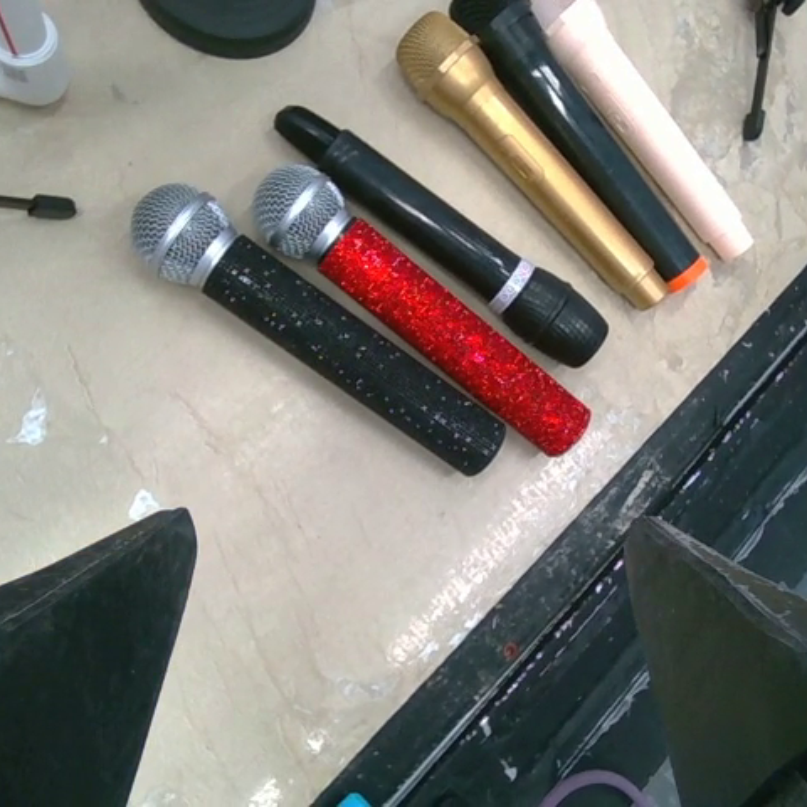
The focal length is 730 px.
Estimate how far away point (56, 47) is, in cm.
35.5
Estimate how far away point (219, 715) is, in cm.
38.2
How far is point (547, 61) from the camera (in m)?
0.464
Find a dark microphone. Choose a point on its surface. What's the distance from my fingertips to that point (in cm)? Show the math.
Where the fingertips would meet: pixel (408, 527), depth ~ 14.8 cm
Dark microphone: pixel (552, 318), depth ~ 43.9 cm
Forward = object depth - fingertip depth = 43.9 - 14.8 = 29.1 cm
Right of the fingertips ~ 7.2 cm
Down from the fingertips ~ -7.8 cm
Total distance = sqrt(forward**2 + right**2 + down**2) = sqrt(29.1**2 + 7.2**2 + (-7.8)**2) = 31.0 cm
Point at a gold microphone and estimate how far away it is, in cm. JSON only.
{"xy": [443, 63], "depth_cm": 43.3}
